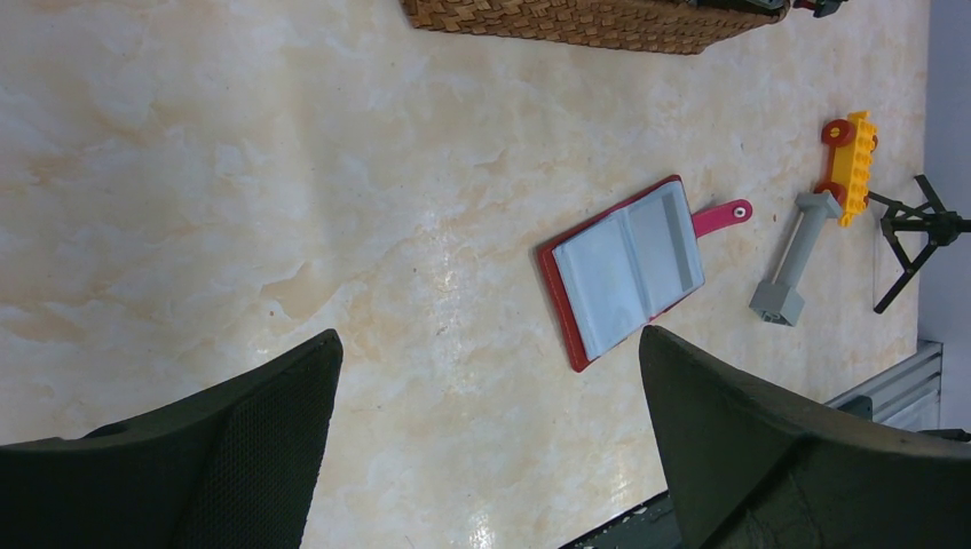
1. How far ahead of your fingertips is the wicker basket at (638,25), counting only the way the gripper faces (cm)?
25.5 cm.
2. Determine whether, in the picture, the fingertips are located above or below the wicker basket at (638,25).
Below.
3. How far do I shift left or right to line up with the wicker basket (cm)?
Right by 9.5 cm.
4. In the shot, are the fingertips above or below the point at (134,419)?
Above.
